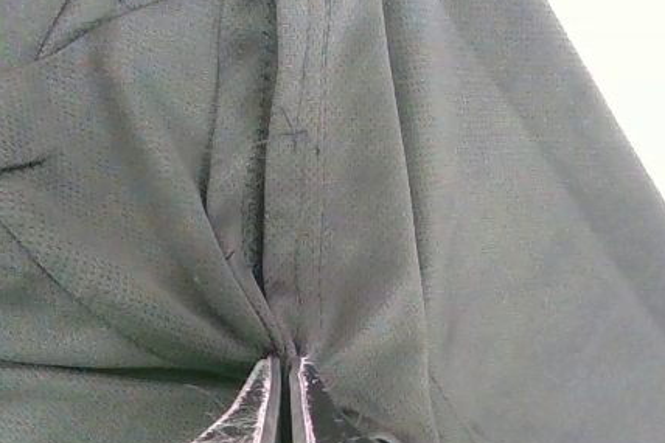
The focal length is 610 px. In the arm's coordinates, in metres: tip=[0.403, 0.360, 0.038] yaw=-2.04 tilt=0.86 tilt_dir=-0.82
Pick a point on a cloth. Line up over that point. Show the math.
Cloth: pixel (210, 143)
Spot straight below the gripper: (284, 376)
Offset right in the image ≈ -0.015 m
Offset up in the image ≈ 0.058 m
Image right, in the arm's axes = (cos(yaw), sin(yaw)) = (cos(-2.04), sin(-2.04)) = (-0.452, -0.892)
Image up, in the arm's axes = (-sin(yaw), cos(yaw)) = (0.892, -0.452)
Move = offset right × image right + offset up × image up = -0.015 × (-0.452, -0.892) + 0.058 × (0.892, -0.452) = (0.059, -0.013) m
Target = tip + move = (0.403, 0.360) + (0.059, -0.013) = (0.462, 0.347) m
Length of the move = √(0.059² + (-0.013)²) = 0.060 m
Lined up before moving (within 0.02 m)? 0.060 ≥ 0.02, so no
